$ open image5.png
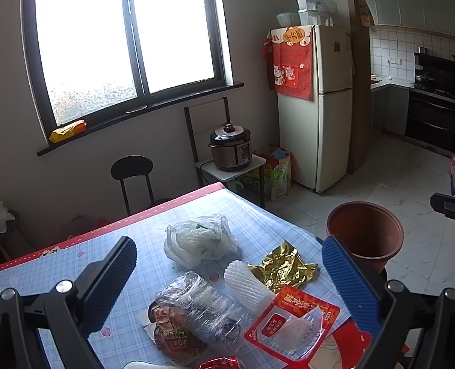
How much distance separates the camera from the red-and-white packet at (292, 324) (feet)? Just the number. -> 1.3
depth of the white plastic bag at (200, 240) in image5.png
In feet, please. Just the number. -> 1.8
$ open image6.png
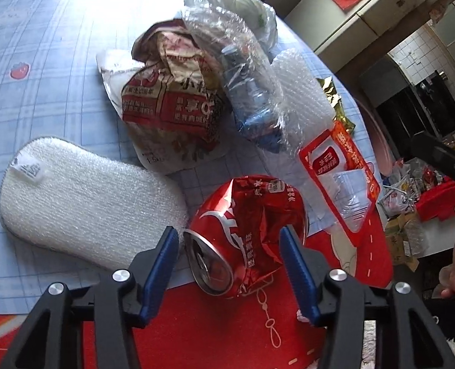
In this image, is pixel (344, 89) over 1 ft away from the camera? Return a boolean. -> true
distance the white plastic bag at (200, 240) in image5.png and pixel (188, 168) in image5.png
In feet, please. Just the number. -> 4.2
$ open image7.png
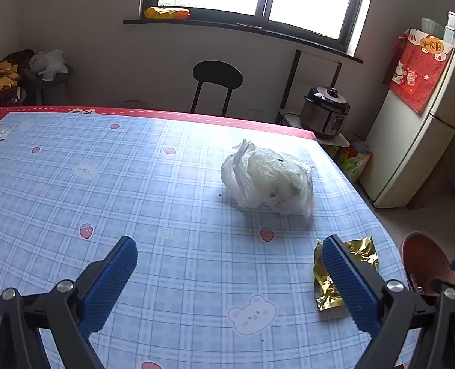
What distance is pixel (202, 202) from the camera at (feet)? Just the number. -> 1.3
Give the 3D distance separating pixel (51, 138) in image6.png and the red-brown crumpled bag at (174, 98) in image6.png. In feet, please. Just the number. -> 0.4
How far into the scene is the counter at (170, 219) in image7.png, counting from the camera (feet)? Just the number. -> 1.2
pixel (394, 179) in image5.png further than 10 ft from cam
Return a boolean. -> false
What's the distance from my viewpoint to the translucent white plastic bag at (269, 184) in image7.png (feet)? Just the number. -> 1.2
